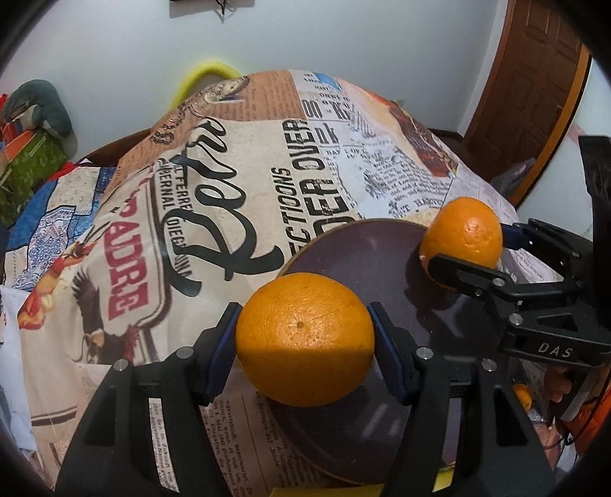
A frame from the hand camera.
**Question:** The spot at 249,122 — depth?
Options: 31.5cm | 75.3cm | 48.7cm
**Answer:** 31.5cm

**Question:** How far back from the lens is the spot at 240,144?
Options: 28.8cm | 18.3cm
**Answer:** 28.8cm

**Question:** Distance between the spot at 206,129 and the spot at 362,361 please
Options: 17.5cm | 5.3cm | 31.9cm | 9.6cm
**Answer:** 31.9cm

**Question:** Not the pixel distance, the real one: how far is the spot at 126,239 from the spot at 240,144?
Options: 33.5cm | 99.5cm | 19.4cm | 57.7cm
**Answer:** 19.4cm

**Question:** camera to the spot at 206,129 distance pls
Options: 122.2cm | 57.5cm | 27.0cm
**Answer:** 27.0cm

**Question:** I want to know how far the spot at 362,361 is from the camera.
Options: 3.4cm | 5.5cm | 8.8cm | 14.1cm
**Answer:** 8.8cm

